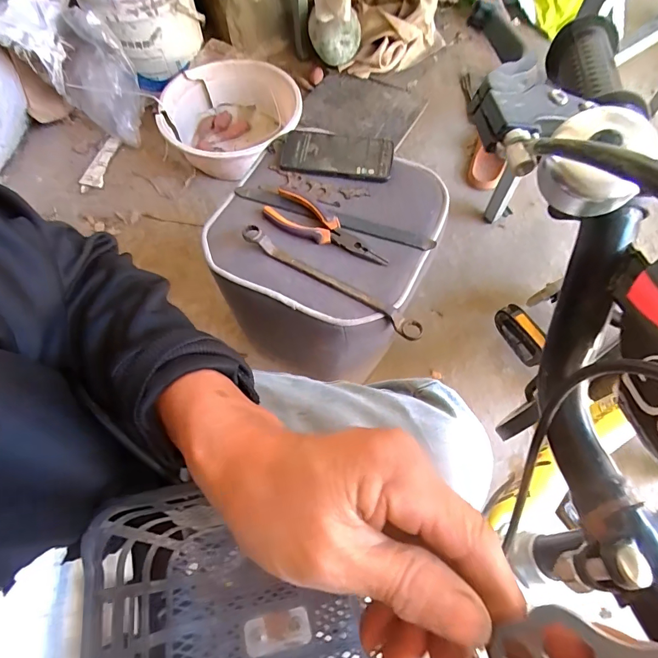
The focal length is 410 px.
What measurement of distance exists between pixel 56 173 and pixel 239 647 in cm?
106.6

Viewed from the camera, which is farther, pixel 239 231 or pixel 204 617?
pixel 239 231

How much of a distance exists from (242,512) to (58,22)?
1.083 m

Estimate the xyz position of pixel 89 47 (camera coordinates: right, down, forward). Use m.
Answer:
(-0.502, -0.589, 0.855)

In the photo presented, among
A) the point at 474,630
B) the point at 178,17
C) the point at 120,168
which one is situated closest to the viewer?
the point at 474,630

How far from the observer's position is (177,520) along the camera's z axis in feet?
0.909

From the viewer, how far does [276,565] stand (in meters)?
0.155

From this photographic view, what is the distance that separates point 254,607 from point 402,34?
4.047 ft

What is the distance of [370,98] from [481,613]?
119.4 centimetres

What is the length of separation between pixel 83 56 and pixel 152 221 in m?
0.364

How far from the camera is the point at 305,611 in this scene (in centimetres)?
30.4

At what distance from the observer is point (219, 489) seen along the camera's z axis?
0.572 feet

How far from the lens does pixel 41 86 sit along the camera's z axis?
919mm

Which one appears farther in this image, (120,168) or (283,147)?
(120,168)

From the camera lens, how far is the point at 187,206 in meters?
0.959

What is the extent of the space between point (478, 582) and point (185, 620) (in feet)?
0.840

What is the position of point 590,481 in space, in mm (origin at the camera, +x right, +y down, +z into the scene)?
(111, 65, 173)

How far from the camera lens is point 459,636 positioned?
0.135 m

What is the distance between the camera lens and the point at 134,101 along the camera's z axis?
891mm

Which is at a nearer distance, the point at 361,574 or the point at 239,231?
the point at 361,574

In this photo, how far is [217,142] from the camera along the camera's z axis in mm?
1069

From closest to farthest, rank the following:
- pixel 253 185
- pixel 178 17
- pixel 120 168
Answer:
1. pixel 253 185
2. pixel 178 17
3. pixel 120 168

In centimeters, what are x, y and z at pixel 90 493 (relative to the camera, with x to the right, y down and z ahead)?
(-13.2, 9.1, 22.6)
